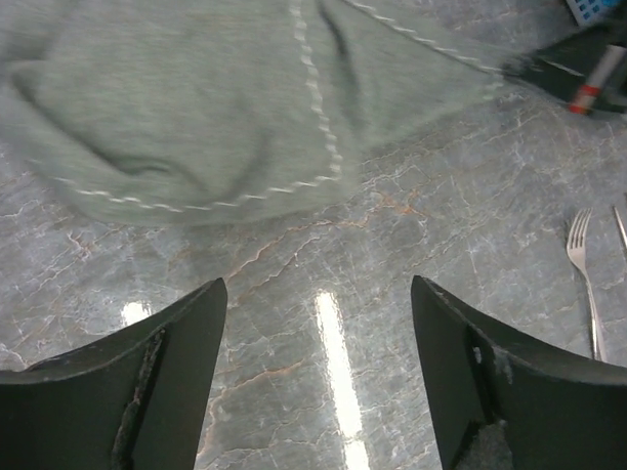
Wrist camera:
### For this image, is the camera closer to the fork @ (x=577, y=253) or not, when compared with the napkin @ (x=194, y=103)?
No.

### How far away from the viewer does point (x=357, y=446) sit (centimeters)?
Estimated at 34.1 centimeters.

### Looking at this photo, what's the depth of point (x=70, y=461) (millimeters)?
64 millimeters, roughly.

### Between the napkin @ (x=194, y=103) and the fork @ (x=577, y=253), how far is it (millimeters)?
My estimate is 419 millimeters.

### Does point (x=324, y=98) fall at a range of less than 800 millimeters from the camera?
Yes.

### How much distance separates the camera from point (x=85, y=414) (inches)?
I'd say 2.5 inches.

